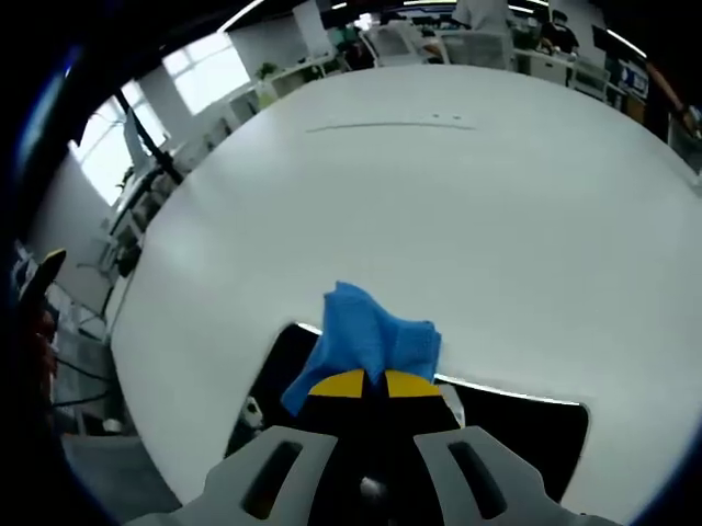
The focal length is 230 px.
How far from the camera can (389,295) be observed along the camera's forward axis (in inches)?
6.27

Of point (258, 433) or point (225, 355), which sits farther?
point (225, 355)

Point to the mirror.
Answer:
(516, 422)

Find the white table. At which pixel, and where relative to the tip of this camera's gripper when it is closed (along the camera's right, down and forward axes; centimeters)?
[440, 208], offset (5.6, -10.8, 6.2)

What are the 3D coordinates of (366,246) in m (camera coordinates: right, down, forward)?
(0.003, -0.018, 0.187)

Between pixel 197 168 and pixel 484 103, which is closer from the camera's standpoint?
pixel 484 103

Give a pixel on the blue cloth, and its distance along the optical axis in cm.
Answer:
[368, 345], 11.5 cm

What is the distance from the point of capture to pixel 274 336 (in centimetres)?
16.3

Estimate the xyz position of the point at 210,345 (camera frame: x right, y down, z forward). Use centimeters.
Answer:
(-14.4, 7.2, 17.4)

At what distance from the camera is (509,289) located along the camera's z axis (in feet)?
0.449

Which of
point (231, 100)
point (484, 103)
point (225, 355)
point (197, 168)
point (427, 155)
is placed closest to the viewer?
point (225, 355)

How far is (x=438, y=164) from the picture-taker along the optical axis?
0.733 ft

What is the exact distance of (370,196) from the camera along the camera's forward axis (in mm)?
219

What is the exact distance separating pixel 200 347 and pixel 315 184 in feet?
0.720

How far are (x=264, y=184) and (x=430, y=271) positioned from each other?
262 mm

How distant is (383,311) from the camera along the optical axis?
0.428 feet

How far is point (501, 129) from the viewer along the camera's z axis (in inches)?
9.59

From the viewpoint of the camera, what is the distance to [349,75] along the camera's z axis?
68.1 centimetres

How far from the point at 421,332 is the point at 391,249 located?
8.5cm

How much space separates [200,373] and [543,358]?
27.5cm
